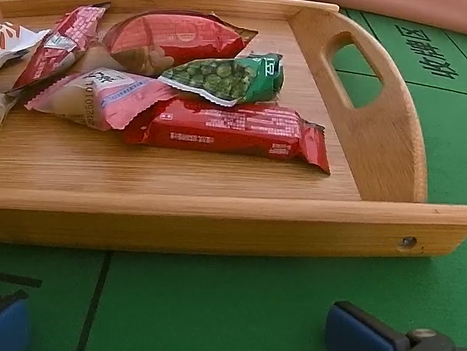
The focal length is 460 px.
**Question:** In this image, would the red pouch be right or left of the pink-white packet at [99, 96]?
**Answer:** right

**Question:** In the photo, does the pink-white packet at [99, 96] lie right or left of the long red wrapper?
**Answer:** left

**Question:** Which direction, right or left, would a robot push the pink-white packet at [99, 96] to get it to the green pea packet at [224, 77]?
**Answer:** right

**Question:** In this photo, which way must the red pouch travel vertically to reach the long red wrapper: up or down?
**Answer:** down

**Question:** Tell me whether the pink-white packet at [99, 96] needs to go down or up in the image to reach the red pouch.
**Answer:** up

